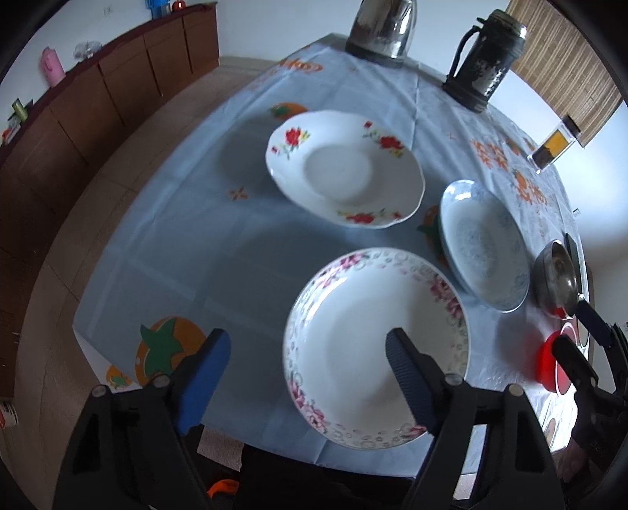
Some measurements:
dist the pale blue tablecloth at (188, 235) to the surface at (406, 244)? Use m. Measured point to point, the pale blue tablecloth at (188, 235) and the surface at (406, 244) are 0.226 meters apart.
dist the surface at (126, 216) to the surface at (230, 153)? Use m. Measured point to point, the surface at (126, 216) and the surface at (230, 153) are 0.145 meters apart.
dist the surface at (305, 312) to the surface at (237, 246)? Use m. Measured point to point, the surface at (305, 312) and the surface at (237, 246) are 0.091 meters apart.
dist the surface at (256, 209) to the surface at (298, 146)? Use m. Measured point to point, the surface at (256, 209) and the surface at (298, 146) are 0.095 meters apart.
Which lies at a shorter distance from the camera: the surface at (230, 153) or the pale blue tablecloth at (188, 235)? From the camera's viewpoint, the closer of the surface at (230, 153) and the pale blue tablecloth at (188, 235) is the pale blue tablecloth at (188, 235).
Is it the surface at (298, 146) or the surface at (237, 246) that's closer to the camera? Between the surface at (298, 146) and the surface at (237, 246), the one that comes first in depth is the surface at (237, 246).
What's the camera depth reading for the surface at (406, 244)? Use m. The depth of the surface at (406, 244) is 0.242 meters.
